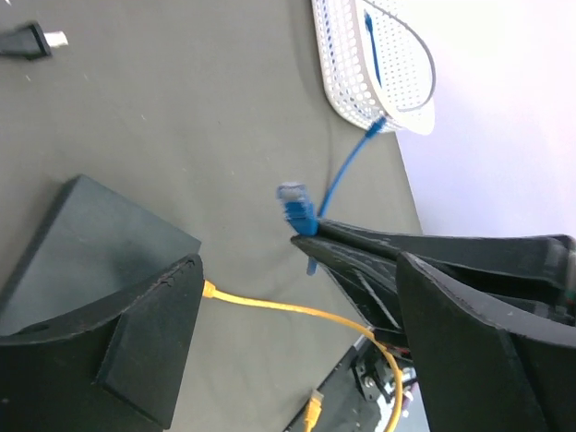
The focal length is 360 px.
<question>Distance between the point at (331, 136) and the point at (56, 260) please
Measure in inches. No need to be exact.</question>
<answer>I'd say 15 in.</answer>
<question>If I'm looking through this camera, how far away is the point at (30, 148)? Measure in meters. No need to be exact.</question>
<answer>It's roughly 0.23 m from the lens.</answer>
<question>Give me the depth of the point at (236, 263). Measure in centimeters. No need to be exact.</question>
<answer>That's 34 cm.</answer>
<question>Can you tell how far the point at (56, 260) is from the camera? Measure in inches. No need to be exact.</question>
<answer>Close to 8 in.</answer>
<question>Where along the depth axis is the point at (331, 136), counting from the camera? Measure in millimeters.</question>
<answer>The depth is 507 mm.</answer>
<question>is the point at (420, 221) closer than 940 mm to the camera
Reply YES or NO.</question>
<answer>YES</answer>
